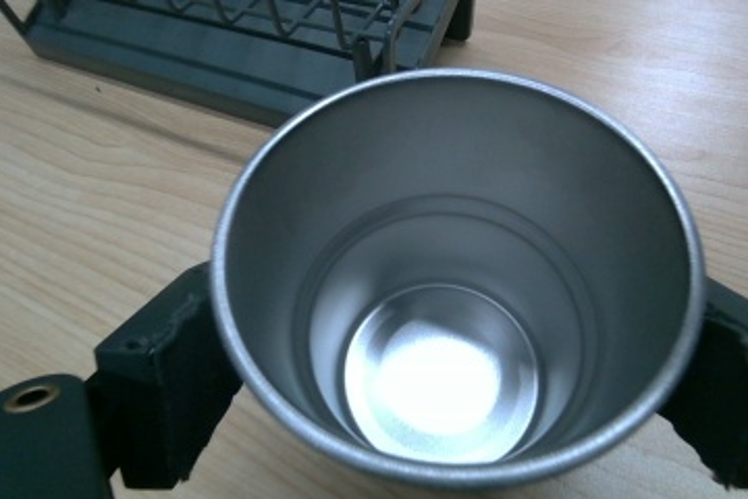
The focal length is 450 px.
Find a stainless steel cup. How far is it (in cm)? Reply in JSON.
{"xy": [381, 302], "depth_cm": 12.1}
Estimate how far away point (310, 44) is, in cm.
19.5
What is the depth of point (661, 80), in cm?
20.8
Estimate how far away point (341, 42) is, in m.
0.16
